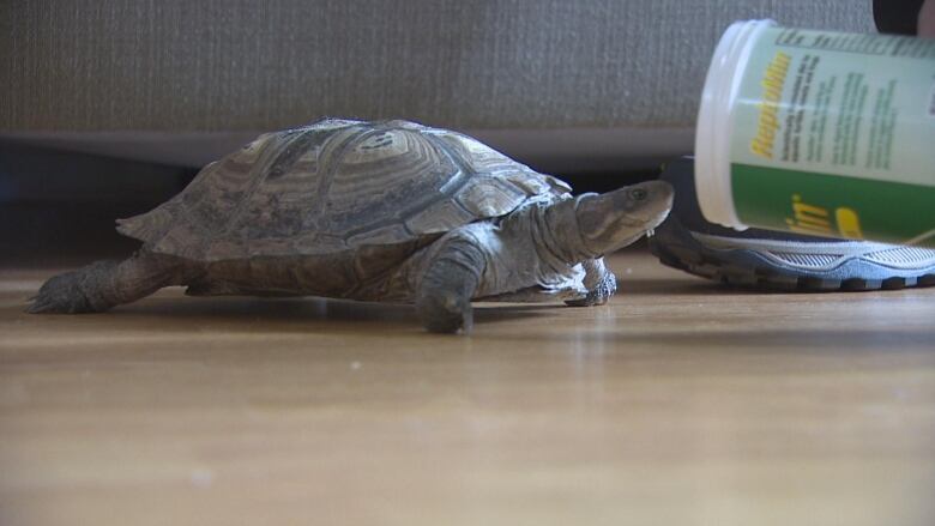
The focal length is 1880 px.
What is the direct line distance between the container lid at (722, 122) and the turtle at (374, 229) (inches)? Roughly 7.1 inches.
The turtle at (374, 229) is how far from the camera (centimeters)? 83.2 centimeters from the camera.
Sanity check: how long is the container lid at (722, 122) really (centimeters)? Probably 7.8 centimeters.
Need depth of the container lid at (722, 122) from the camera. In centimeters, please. It's about 72.6 centimeters away.
